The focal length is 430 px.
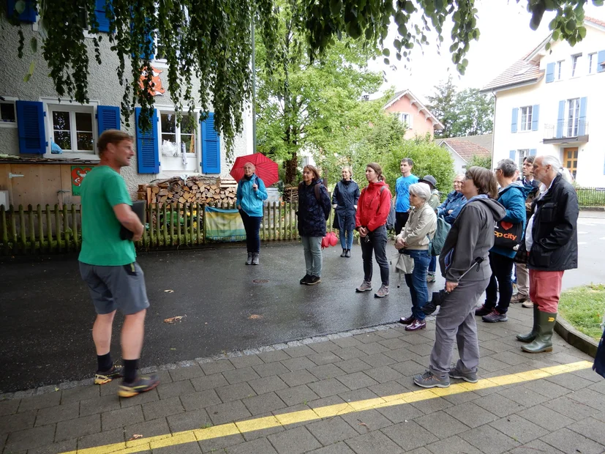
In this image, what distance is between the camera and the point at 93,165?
10633 mm

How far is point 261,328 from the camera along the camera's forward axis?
5.02 m

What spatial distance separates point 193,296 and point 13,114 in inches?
358

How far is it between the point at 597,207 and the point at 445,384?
26.0m

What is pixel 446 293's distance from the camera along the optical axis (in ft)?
11.7

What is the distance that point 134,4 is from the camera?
18.8 feet

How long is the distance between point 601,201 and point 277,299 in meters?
25.9

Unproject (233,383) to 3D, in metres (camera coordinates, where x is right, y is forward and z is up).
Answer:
(-0.57, 3.60, -1.30)

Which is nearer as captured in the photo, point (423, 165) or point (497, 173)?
point (497, 173)

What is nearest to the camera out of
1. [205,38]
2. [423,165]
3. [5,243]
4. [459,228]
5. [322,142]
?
[459,228]

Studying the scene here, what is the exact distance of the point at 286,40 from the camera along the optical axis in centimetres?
689

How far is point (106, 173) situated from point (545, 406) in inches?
148

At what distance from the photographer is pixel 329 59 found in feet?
69.1

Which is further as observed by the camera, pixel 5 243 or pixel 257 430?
pixel 5 243

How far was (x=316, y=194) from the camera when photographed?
6.85 m

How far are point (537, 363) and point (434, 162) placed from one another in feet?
37.6

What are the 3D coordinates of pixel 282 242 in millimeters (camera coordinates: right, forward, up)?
(-519, 11391, -413)

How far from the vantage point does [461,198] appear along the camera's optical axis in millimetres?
6387

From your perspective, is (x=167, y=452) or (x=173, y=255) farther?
(x=173, y=255)

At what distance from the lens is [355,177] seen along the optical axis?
19.3m

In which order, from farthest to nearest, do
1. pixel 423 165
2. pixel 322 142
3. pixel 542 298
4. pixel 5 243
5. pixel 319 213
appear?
pixel 322 142 > pixel 423 165 > pixel 5 243 > pixel 319 213 > pixel 542 298

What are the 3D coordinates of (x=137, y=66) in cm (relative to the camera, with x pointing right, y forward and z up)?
(-242, 636, 235)

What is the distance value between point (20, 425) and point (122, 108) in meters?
5.09
